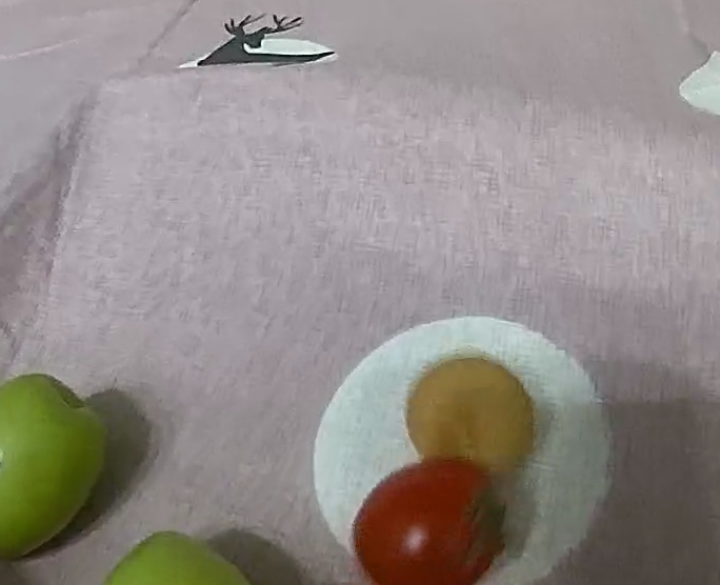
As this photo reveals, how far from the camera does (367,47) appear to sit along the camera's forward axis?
10.35 inches

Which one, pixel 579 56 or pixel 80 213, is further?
pixel 579 56

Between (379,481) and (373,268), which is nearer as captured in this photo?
(379,481)

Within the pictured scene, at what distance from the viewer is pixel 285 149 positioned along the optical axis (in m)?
0.190

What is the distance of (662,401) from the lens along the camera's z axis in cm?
14.0

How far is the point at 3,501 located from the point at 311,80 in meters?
0.149

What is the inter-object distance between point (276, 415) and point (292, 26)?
0.679 ft

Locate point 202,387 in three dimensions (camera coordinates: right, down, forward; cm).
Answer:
(-3.9, 2.4, 15.7)

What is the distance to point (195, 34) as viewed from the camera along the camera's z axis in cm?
29.4

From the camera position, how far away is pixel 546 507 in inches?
5.11

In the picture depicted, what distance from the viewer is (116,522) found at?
0.440 feet

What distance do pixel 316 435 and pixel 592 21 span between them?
23.9 cm

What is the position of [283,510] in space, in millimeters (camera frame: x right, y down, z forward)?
(-16, 47, 135)

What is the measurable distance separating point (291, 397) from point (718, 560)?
10.7cm

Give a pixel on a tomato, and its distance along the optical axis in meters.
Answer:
[428,528], 0.114 meters

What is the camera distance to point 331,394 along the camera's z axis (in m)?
0.154

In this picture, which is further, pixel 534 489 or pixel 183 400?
pixel 183 400

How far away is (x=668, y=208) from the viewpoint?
0.535 ft
